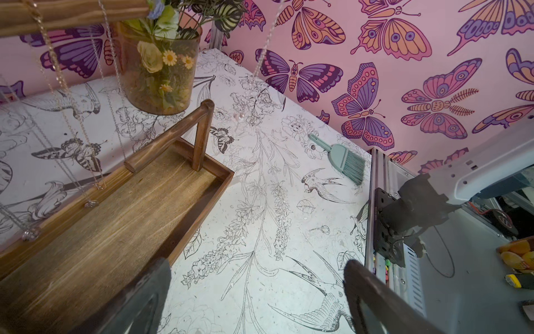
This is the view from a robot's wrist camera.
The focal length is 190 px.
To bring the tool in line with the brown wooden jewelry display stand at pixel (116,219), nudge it left.
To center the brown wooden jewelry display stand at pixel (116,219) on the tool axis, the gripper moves 21.3 cm to the left and 10.9 cm down.
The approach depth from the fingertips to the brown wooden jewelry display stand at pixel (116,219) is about 15.3 cm.
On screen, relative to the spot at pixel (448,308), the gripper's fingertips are higher.
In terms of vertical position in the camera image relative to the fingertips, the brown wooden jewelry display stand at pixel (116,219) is further up.
